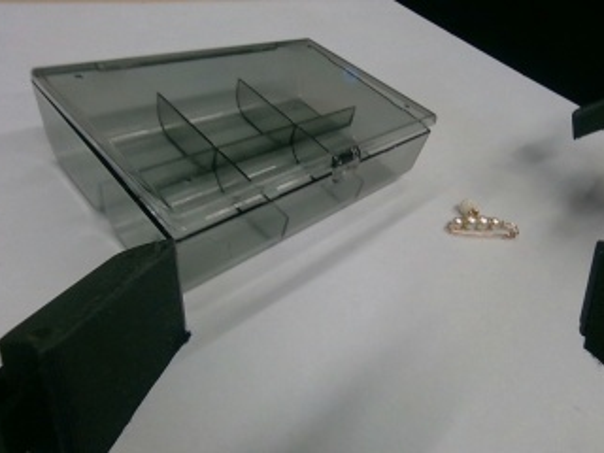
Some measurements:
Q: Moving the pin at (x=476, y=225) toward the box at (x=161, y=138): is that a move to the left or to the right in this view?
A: Left.
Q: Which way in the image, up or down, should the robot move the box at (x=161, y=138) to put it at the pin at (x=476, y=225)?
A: Down.
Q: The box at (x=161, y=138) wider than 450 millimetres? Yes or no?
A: No.
